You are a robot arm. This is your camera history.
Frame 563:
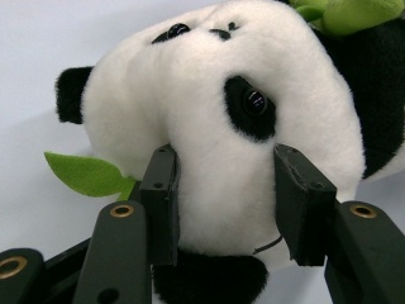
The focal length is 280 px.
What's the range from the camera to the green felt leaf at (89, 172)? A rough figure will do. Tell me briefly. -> That's 13 centimetres.
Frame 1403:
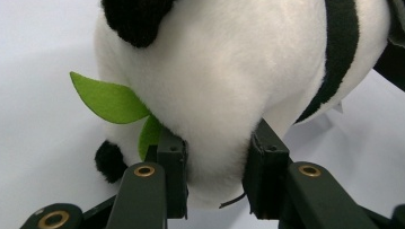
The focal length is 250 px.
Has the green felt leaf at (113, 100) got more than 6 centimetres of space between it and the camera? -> Yes.
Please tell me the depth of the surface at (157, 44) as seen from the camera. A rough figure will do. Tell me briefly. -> About 8 centimetres.
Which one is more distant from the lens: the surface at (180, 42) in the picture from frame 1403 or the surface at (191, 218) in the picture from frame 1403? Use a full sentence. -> The surface at (191, 218) in the picture from frame 1403 sits farther back.
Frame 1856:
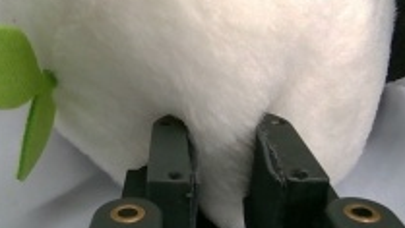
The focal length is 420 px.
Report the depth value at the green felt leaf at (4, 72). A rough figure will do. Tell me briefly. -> 9 centimetres from the camera.
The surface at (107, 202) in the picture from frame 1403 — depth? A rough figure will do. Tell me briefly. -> Roughly 7 centimetres from the viewpoint.
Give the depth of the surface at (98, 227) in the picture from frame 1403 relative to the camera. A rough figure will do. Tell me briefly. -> Approximately 6 centimetres.
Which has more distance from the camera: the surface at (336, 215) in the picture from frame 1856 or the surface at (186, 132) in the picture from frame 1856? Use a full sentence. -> The surface at (186, 132) in the picture from frame 1856, it's more distant.
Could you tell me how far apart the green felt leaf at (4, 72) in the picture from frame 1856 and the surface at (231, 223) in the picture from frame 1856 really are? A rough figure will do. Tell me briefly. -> Looks like 6 centimetres.
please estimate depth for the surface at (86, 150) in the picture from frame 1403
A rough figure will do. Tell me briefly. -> 16 centimetres or so.
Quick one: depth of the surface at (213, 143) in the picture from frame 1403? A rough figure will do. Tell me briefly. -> Approximately 9 centimetres.
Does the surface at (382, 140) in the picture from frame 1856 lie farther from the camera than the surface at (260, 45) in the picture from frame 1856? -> Yes.
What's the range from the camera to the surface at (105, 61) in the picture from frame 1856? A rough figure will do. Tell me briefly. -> 10 centimetres, roughly.
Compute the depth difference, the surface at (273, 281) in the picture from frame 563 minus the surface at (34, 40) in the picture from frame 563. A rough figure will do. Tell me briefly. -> -8 centimetres.
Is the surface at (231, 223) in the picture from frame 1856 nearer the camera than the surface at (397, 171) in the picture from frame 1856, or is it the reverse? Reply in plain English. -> Looks like the surface at (231, 223) in the picture from frame 1856.
